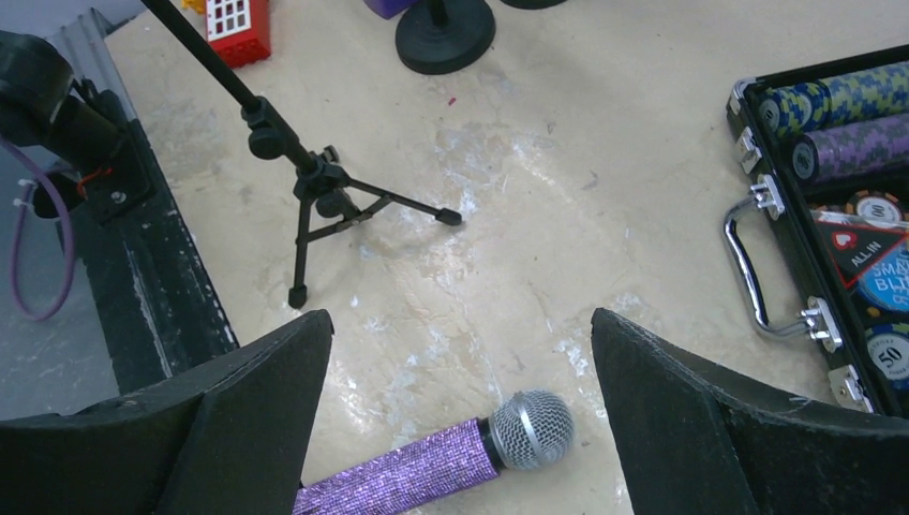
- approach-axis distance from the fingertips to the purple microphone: 1.3 inches.
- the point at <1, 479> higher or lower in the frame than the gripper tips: Lower.
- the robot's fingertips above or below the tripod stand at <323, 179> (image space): Below.
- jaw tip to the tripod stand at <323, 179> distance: 9.5 inches.
